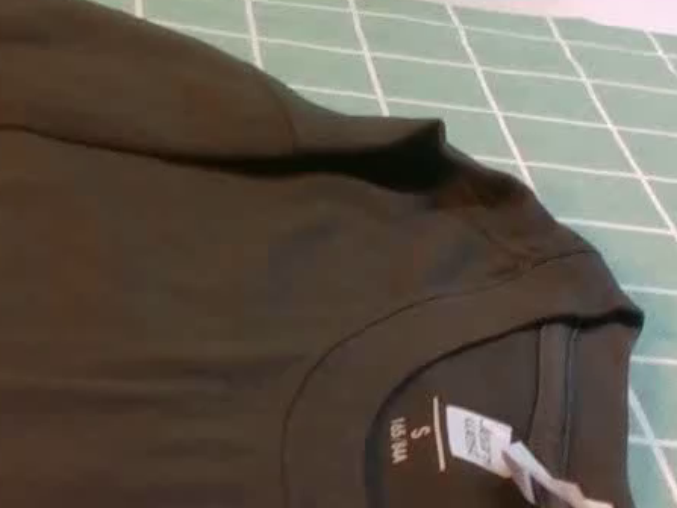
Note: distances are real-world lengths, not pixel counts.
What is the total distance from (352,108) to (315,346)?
0.517 ft

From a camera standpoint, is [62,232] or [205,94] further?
[205,94]

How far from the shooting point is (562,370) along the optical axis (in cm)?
42.5

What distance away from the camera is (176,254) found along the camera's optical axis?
0.431 metres

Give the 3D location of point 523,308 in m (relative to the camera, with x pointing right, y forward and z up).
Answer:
(0.060, 0.448, -0.018)

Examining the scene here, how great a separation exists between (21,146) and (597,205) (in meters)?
0.210

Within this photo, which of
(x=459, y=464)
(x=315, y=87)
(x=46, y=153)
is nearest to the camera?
(x=459, y=464)

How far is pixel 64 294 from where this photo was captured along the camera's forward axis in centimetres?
40.0

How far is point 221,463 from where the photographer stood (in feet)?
1.172

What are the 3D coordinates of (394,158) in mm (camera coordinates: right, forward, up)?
(20, 492, 34)

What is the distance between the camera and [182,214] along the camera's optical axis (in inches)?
17.70

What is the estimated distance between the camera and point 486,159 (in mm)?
528

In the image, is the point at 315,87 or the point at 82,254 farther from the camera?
the point at 315,87

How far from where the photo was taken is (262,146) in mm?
484

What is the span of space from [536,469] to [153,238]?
141 mm

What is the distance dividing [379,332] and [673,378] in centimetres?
9.2

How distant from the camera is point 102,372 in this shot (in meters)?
0.376

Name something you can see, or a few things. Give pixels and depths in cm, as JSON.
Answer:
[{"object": "white neck label", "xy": [477, 439], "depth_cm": 39.1}]
